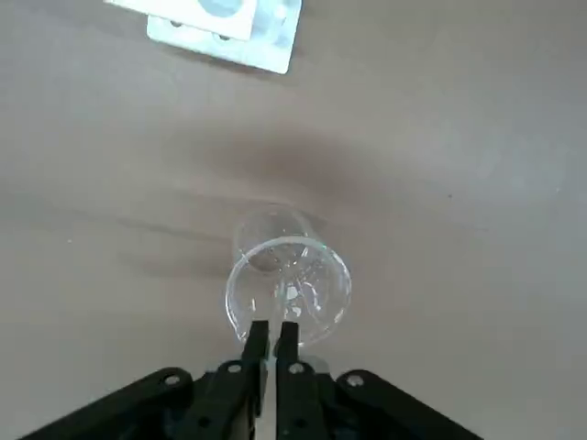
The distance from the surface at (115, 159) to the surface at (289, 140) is 13.6 cm.
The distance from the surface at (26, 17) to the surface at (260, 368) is 27.7 cm.
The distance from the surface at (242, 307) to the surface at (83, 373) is 15.7 cm.
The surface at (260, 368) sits 12.0 cm from the camera.
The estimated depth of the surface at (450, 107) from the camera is 30.1 cm.
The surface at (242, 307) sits 32.0 cm from the camera.
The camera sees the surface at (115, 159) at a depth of 27.2 cm.
